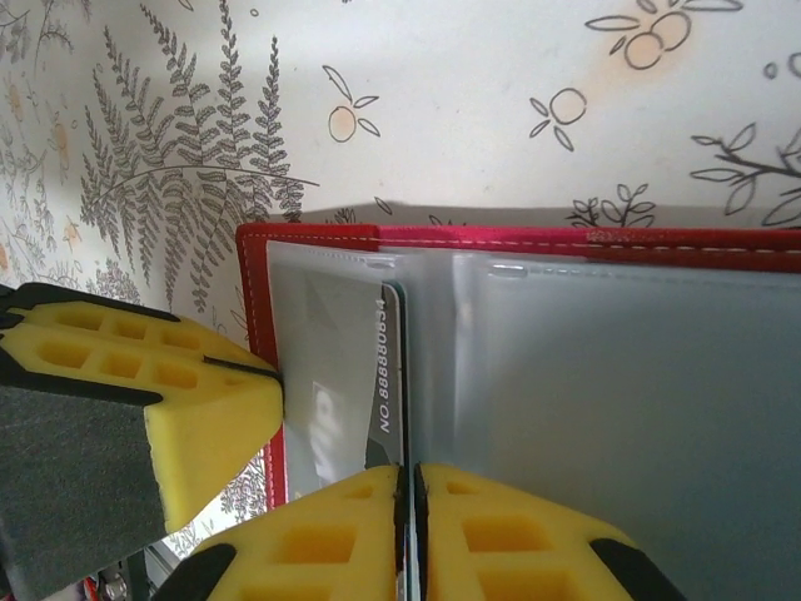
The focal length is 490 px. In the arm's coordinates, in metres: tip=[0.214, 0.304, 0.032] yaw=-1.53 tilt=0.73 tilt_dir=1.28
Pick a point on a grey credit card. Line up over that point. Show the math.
Grey credit card: pixel (382, 376)
Spot straight below the gripper: (453, 456)
Gap right in the picture ≈ -0.016 m
Gap up in the picture ≈ 0.016 m
Picture right, in the arm's axes = (cos(yaw), sin(yaw)) = (cos(-1.53), sin(-1.53)) = (0.041, -0.999)
Picture up, in the arm's axes = (-sin(yaw), cos(yaw)) = (0.999, 0.041)
Move = gap right · picture right + gap up · picture up = -0.016 · (0.041, -0.999) + 0.016 · (0.999, 0.041) = (0.015, 0.017) m
Target = tip + move = (0.214, 0.304) + (0.015, 0.017) = (0.229, 0.321) m
Length of the move = √(0.015² + 0.017²) = 0.023 m
Lined up already (within 0.02 m)? 0.023 ≥ 0.02, so no
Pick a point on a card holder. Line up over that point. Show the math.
Card holder: pixel (255, 288)
Spot straight below the gripper: (453, 456)
Gap right in the picture ≈ -0.067 m
Gap up in the picture ≈ 0.029 m
Picture right, in the arm's axes = (cos(yaw), sin(yaw)) = (cos(-1.53), sin(-1.53)) = (0.041, -0.999)
Picture up, in the arm's axes = (-sin(yaw), cos(yaw)) = (0.999, 0.041)
Move = gap right · picture right + gap up · picture up = -0.067 · (0.041, -0.999) + 0.029 · (0.999, 0.041) = (0.026, 0.068) m
Target = tip + move = (0.214, 0.304) + (0.026, 0.068) = (0.240, 0.372) m
Length of the move = √(0.026² + 0.068²) = 0.073 m
Lined up already (within 0.02 m)? 0.073 ≥ 0.02, so no
